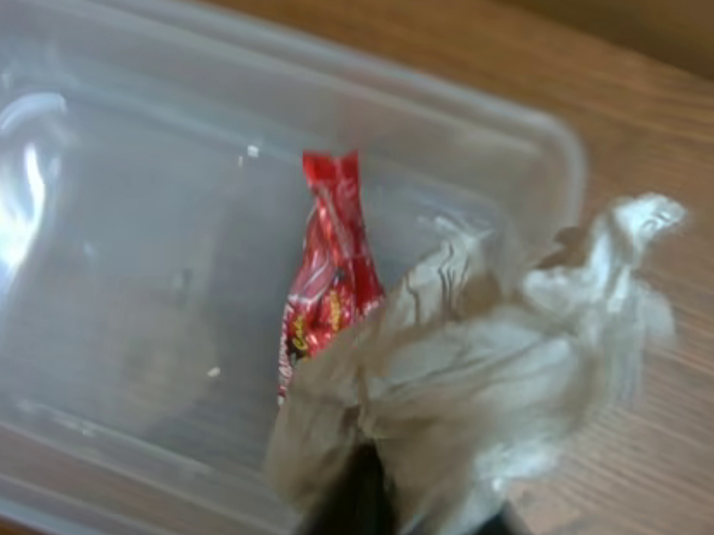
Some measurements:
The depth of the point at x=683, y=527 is 260 millimetres.
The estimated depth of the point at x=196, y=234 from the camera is 310 millimetres.
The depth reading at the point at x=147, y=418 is 292 millimetres.
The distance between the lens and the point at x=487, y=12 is 330 millimetres.
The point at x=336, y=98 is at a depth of 235 millimetres.
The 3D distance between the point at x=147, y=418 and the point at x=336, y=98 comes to 185 millimetres.
